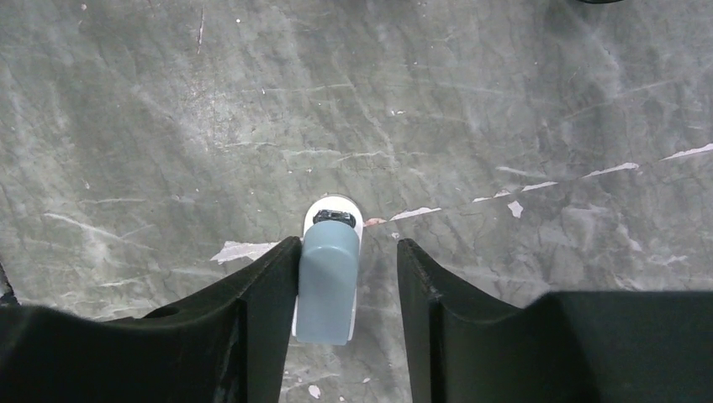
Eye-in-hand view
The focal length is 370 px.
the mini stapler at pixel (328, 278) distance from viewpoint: 13.4 cm.
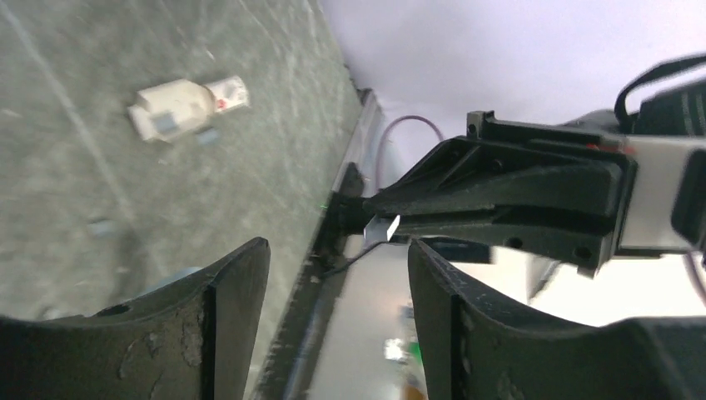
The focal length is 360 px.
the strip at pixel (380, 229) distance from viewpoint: 19.4 cm.
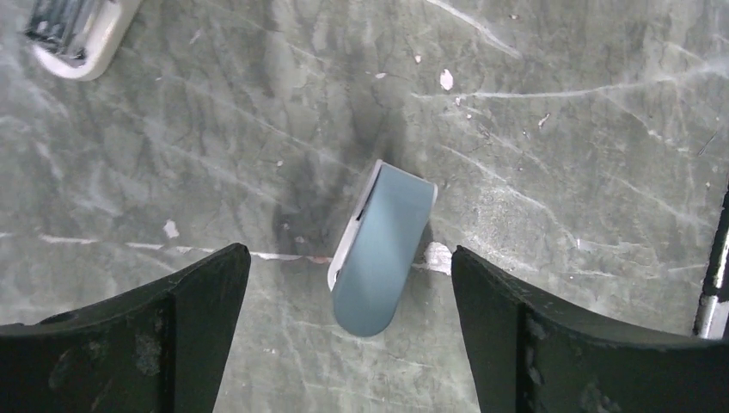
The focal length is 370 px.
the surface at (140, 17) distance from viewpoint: 15.7 cm.
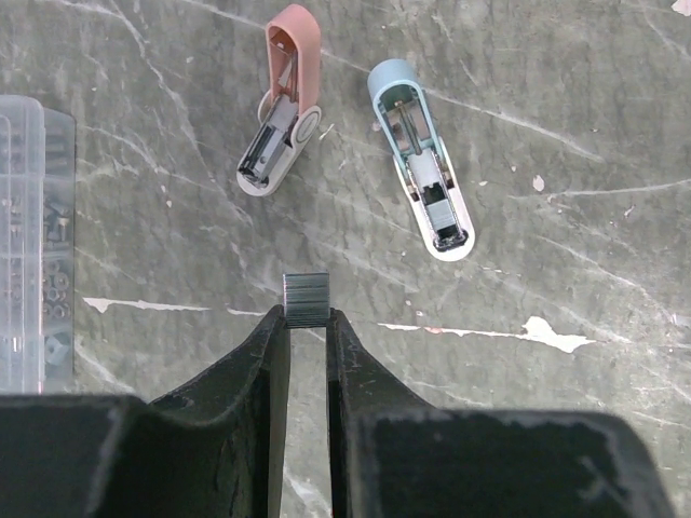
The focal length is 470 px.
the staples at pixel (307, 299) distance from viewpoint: 13.0 cm.
